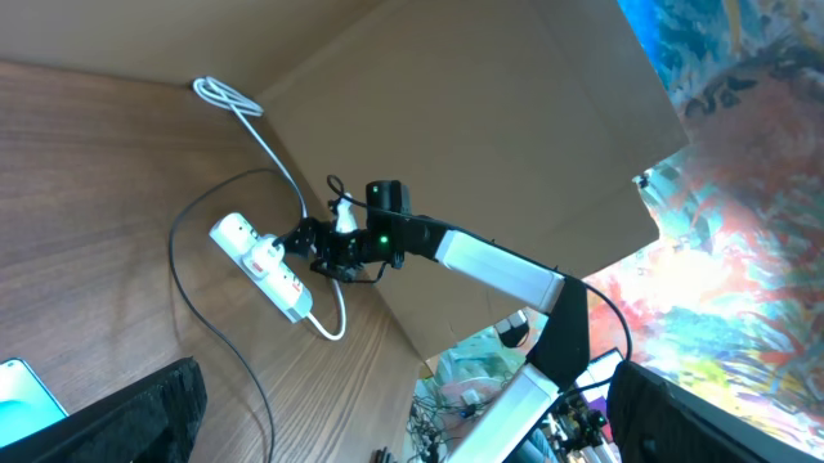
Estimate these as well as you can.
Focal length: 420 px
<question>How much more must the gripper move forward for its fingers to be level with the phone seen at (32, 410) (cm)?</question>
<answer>16.1</answer>
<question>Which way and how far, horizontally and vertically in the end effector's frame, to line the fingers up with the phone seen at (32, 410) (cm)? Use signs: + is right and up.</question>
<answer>-30.2, -20.0</answer>
